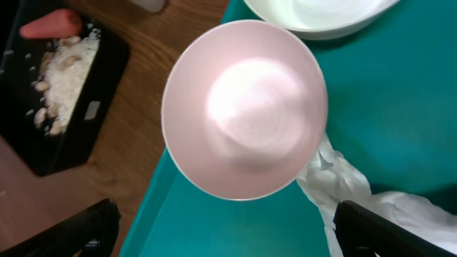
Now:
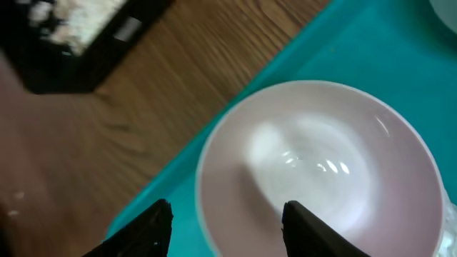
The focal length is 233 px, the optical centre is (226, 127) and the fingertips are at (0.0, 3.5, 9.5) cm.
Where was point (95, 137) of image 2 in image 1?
[95, 195]
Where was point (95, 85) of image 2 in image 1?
[87, 157]
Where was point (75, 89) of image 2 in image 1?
[69, 164]
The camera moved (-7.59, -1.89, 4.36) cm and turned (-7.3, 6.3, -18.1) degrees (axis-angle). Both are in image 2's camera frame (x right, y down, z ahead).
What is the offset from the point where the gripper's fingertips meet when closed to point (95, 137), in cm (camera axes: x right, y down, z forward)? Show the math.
In image 1: (95, 195)
Lens distortion: small
With the camera's turn undone = (95, 195) rotated by (7.3, -6.3, 18.1) degrees = (51, 118)
Shift in x = 51 - 95 = -44 px
Pixels from centre = 51 - 226 = -175 px
Depth = (focal length × move right - pixels from centre × move ahead) / shift = (233 × (-7.59) - (-175) × 4.36) / (-44) = (-1768.47 - (-763)) / (-44) = -1005.47 / (-44) = 22.9 cm
Right of the camera ≈ -13.0 cm
Down from the camera ≈ 1.0 cm
From the fingertips = (right, down, depth) - fingertips = (-13.0, 1.0, 22.9) - (0.0, 3.5, 9.5) = (-13.0, -2.5, 13.4) cm
Would the fingertips close on that exact spot? no
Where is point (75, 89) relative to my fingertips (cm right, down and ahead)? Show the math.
In image 1: (69, 164)
Lens distortion: small
With the camera's turn undone = (69, 164) rotated by (7.3, -6.3, 18.1) degrees = (29, 77)
Shift in x = 29 - 75 = -46 px
Pixels from centre = 29 - 226 = -197 px
Depth = (focal length × move right - pixels from centre × move ahead) / shift = (233 × (-7.59) - (-197) × 4.36) / (-46) = (-1768.47 - (-858.92)) / (-46) = -909.55 / (-46) = 19.8 cm
Right of the camera ≈ -13.0 cm
Down from the camera ≈ -3.3 cm
From the fingertips = (right, down, depth) - fingertips = (-13.0, -3.3, 19.8) - (0.0, 3.5, 9.5) = (-13.0, -6.8, 10.3) cm
Would the fingertips close on that exact spot? no
